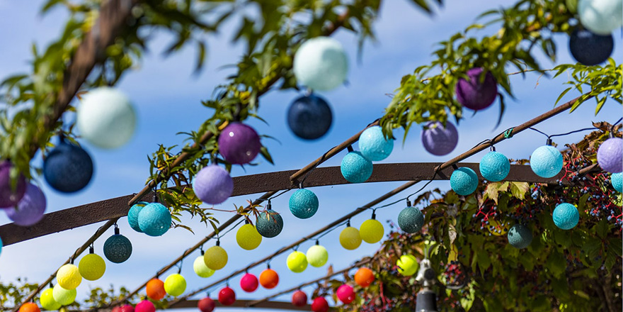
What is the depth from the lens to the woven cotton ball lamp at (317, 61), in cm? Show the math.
Opposite edges: (293, 64), (348, 64)
Physical size across the line of sight ≈ 16.3 cm
Size in the image = 348 − 293 = 55 px
Focal length ≈ 660 px
Distance = focal length × physical size ÷ size in the image = 660 × 16.3 ÷ 55 = 195.6 cm
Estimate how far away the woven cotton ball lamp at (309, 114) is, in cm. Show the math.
Opposite edges: (285, 117), (333, 117)
Physical size across the line of sight ≈ 16.1 cm
Size in the image = 333 − 285 = 48 px
Distance = focal length × physical size ÷ size in the image = 660 × 16.1 ÷ 48 = 221.4 cm
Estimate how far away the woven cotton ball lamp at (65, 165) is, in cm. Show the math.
Opposite edges: (47, 153), (88, 184)
Physical size across the line of sight ≈ 17.4 cm
Size in the image = √((88 − 47)² + (184 − 153)²) = 51 px
Distance = focal length × physical size ÷ size in the image = 660 × 17.4 ÷ 51 = 225.2 cm
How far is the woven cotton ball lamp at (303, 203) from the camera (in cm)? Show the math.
Opposite edges: (303, 188), (303, 219)
Physical size across the line of sight ≈ 17.1 cm
Size in the image = 219 − 188 = 31 px
Distance = focal length × physical size ÷ size in the image = 660 × 17.1 ÷ 31 = 364.1 cm
